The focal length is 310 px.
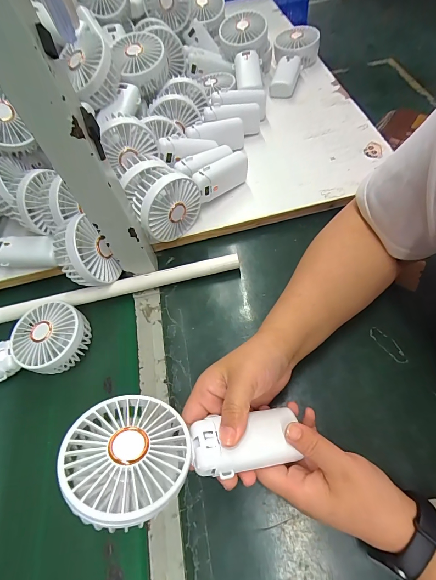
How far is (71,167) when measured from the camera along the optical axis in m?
0.287

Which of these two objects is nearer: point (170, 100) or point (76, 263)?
point (76, 263)

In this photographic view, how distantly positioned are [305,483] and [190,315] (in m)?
0.230

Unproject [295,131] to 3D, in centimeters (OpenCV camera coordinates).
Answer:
(13.4, -26.9, 54.6)

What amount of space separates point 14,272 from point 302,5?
256.3 centimetres

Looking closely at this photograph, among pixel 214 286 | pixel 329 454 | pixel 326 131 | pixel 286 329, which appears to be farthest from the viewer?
pixel 326 131

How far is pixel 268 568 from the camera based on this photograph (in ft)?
0.814

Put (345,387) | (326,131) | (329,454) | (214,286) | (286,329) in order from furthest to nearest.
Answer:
(326,131)
(214,286)
(345,387)
(286,329)
(329,454)

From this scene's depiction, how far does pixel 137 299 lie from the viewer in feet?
1.399

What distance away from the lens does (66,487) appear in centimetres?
19.1

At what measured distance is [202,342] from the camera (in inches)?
14.64

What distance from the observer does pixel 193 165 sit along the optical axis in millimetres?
450

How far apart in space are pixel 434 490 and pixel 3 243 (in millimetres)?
579

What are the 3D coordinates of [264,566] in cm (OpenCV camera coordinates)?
(4.0, 23.9, 24.9)

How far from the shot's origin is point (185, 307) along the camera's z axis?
0.404 meters

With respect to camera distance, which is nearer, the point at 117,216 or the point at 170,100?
the point at 117,216

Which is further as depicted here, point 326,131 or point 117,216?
point 326,131

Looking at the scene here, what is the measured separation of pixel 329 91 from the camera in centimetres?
60.2

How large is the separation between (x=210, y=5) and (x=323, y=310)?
2.273ft

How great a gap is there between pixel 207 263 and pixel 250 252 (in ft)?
0.229

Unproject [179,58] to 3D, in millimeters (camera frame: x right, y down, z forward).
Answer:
(-68, -413, 592)

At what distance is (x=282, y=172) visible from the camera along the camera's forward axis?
1.614 feet

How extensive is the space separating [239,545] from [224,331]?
0.694 feet
